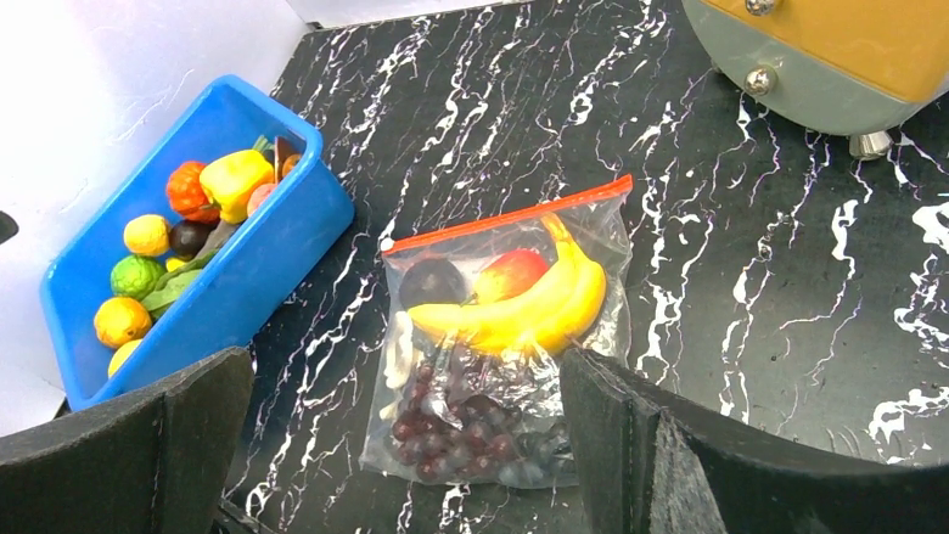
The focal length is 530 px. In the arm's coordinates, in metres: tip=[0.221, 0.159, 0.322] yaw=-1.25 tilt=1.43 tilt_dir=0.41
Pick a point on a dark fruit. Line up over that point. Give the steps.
Dark fruit: at (431, 282)
Spot straight below the gripper: (619, 504)
Offset right in the image ≈ -0.129 m
Offset up in the image ≈ 0.203 m
Image right, in the arm's axes = (cos(yaw), sin(yaw)) = (cos(-1.25), sin(-1.25)) = (0.315, -0.949)
Image up, in the arm's axes = (-sin(yaw), cos(yaw)) = (0.949, 0.315)
Move = offset right * image right + offset up * image up = -0.129 * (0.315, -0.949) + 0.203 * (0.949, 0.315) = (0.152, 0.186) m
New position = tip + move = (0.221, 0.159) + (0.152, 0.186) = (0.373, 0.345) m
Distance to move = sqrt(0.152^2 + 0.186^2) = 0.240 m
Already lined up (within 0.02 m)? 0.240 >= 0.02, so no
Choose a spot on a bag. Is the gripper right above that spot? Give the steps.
Bag: at (506, 282)
Spot straight below the gripper: (619, 504)
Offset right in the image ≈ -0.049 m
Offset up in the image ≈ 0.171 m
Image right, in the arm's axes = (cos(yaw), sin(yaw)) = (cos(-1.25), sin(-1.25)) = (0.315, -0.949)
Image up, in the arm's axes = (-sin(yaw), cos(yaw)) = (0.949, 0.315)
Move = offset right * image right + offset up * image up = -0.049 * (0.315, -0.949) + 0.171 * (0.949, 0.315) = (0.147, 0.100) m
New position = tip + move = (0.221, 0.159) + (0.147, 0.100) = (0.368, 0.259) m
Distance to move = sqrt(0.147^2 + 0.100^2) = 0.178 m
Lined up (within 0.02 m)? 0.178 >= 0.02, so no
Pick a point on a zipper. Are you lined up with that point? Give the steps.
Zipper: at (621, 185)
Spot straight below the gripper: (619, 504)
Offset right in the image ≈ 0.055 m
Offset up in the image ≈ 0.259 m
Image right, in the arm's axes = (cos(yaw), sin(yaw)) = (cos(-1.25), sin(-1.25)) = (0.315, -0.949)
Image up, in the arm's axes = (-sin(yaw), cos(yaw)) = (0.949, 0.315)
Move = offset right * image right + offset up * image up = 0.055 * (0.315, -0.949) + 0.259 * (0.949, 0.315) = (0.263, 0.029) m
New position = tip + move = (0.221, 0.159) + (0.263, 0.029) = (0.484, 0.188) m
Distance to move = sqrt(0.263^2 + 0.029^2) = 0.265 m
Lined up (within 0.02 m)? 0.265 >= 0.02, so no
